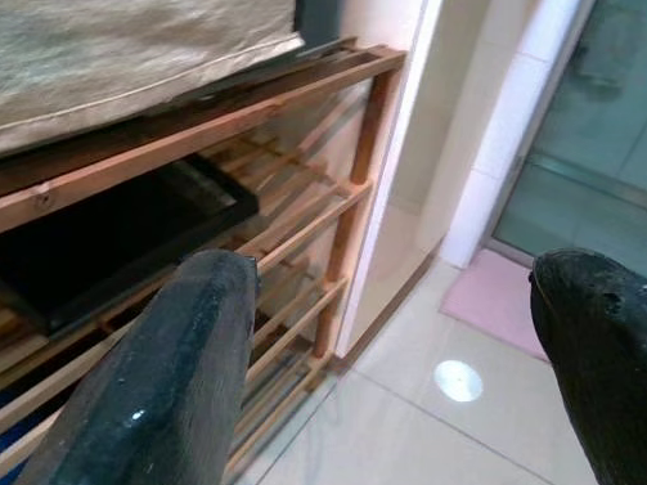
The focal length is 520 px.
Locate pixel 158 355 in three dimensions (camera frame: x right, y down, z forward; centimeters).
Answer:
(-2.0, 1.4, 6.4)

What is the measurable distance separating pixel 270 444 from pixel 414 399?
0.971ft

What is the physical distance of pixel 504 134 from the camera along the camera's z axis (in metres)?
1.165

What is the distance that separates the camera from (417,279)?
1291 millimetres

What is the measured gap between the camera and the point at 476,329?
3.907ft

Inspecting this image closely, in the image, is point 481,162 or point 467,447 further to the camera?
point 481,162

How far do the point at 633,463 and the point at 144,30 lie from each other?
13.06 inches

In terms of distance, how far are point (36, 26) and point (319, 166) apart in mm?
511

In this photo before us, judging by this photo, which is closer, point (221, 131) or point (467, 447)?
point (221, 131)

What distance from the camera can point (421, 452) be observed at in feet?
3.065

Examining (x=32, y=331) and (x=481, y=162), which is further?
(x=481, y=162)

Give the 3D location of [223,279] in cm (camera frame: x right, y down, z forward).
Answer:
(-1.5, 0.6, 8.0)

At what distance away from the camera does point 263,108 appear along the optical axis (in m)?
0.429

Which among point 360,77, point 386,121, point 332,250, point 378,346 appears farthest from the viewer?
point 378,346

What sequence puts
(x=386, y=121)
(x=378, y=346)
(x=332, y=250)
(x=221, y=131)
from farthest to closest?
(x=378, y=346), (x=332, y=250), (x=386, y=121), (x=221, y=131)

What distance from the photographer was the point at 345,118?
2.310 ft

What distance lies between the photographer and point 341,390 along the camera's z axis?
1.014 metres

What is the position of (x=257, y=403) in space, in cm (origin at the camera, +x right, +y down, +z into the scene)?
(-10.8, 26.7, 86.0)

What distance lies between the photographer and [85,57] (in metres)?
0.290

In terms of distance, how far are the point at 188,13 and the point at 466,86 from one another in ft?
2.055

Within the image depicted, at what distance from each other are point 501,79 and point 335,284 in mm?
585

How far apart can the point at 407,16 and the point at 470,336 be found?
0.776 metres

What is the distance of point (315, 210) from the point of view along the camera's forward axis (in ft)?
2.373
